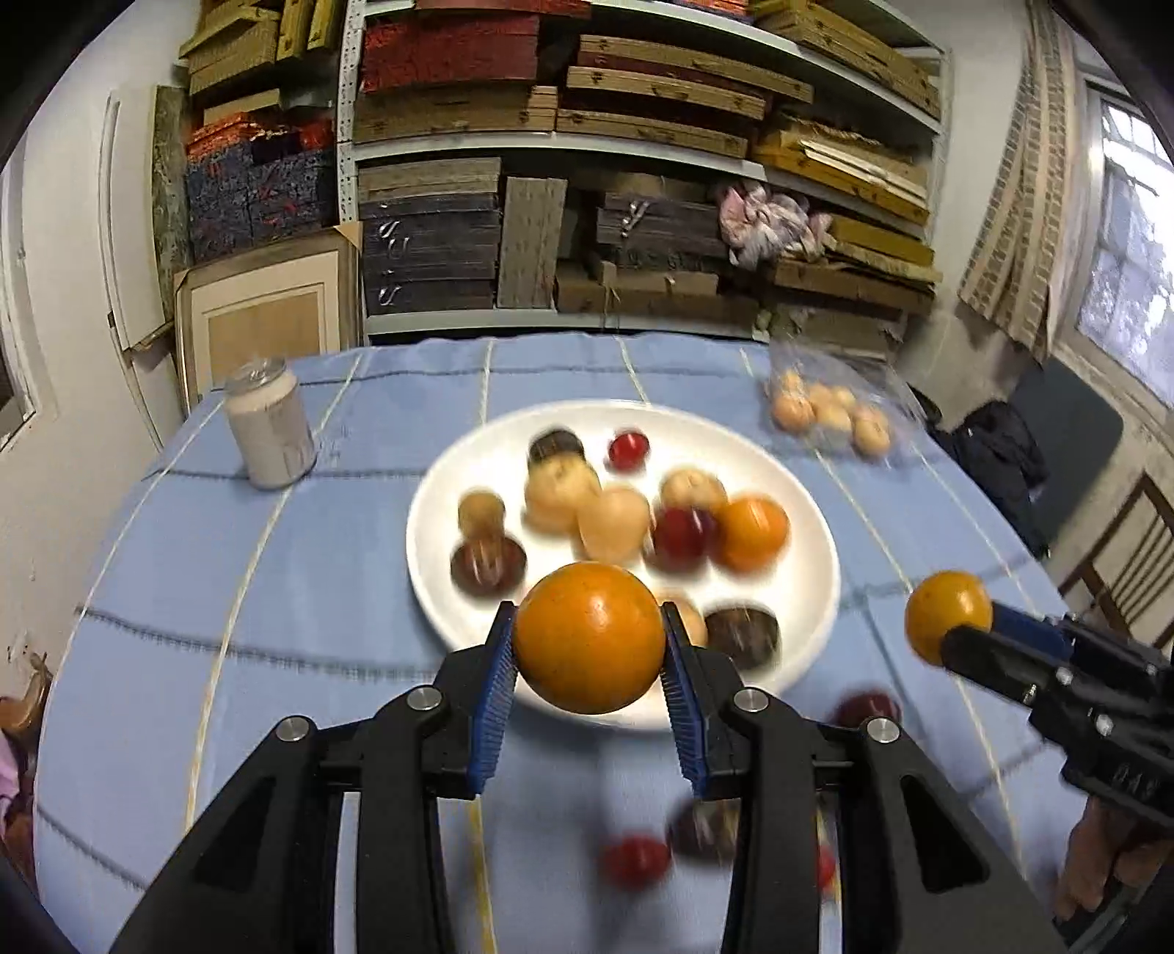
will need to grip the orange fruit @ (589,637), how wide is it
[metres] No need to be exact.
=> 0.03
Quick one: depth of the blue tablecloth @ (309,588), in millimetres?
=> 236
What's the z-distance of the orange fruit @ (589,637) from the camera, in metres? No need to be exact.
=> 0.09
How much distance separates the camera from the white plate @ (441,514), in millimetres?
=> 261
